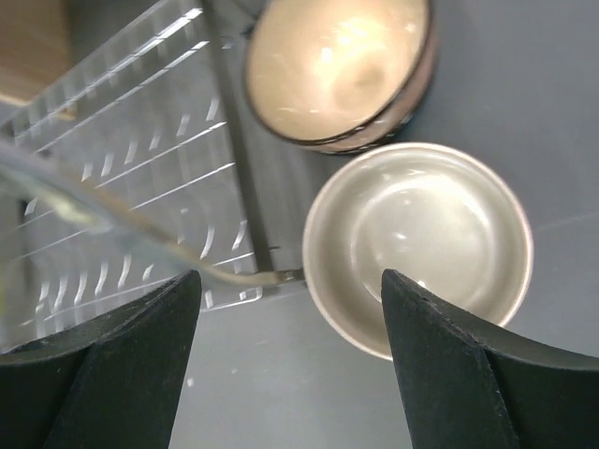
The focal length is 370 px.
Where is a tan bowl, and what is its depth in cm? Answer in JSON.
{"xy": [340, 69], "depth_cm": 27.9}
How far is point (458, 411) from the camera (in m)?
0.080
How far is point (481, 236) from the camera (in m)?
0.270
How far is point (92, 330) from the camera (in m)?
0.085
